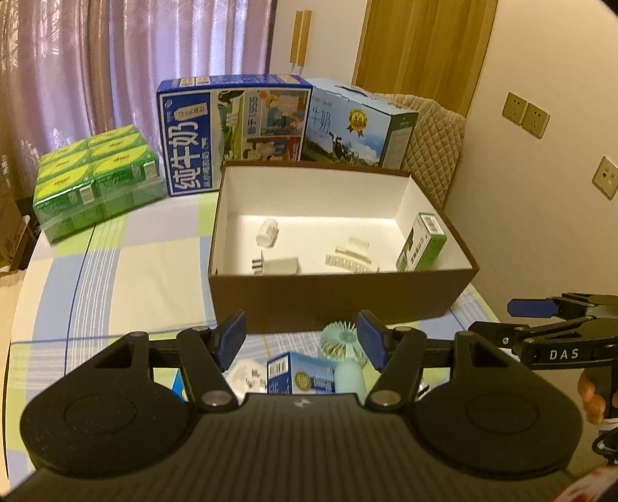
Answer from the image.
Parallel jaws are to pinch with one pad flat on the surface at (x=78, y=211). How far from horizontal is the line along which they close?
0 degrees
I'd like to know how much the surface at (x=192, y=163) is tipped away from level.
89 degrees
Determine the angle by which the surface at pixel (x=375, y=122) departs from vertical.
0 degrees
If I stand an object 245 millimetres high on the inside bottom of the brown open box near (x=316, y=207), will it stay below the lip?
no
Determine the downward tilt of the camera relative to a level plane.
44 degrees
